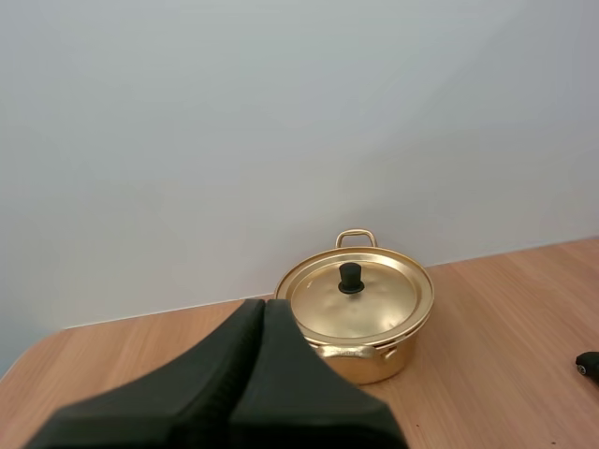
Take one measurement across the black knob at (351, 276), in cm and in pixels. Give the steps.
Real span ≈ 3.2 cm
Endpoints: (351, 263), (351, 293)
Apparent span = 293 - 263 = 30 px
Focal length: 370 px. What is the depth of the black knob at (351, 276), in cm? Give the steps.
Distance from the camera = focal length · real span / apparent span = 370 · 3.2 / 30 = 39.5 cm
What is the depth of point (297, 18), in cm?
37.7
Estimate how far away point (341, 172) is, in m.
0.46
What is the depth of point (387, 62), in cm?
40.7
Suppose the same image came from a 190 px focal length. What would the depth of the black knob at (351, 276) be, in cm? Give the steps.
Distance from the camera = focal length · real span / apparent span = 190 · 3.2 / 30 = 20.3 cm
